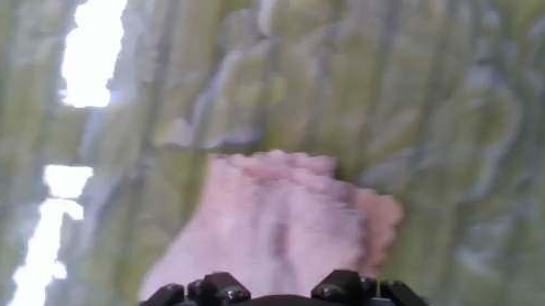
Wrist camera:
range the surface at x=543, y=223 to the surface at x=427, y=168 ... 88mm
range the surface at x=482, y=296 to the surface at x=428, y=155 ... 107mm
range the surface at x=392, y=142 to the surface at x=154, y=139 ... 175mm
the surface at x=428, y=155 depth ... 351mm
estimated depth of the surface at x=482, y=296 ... 353mm
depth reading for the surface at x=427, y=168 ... 352mm
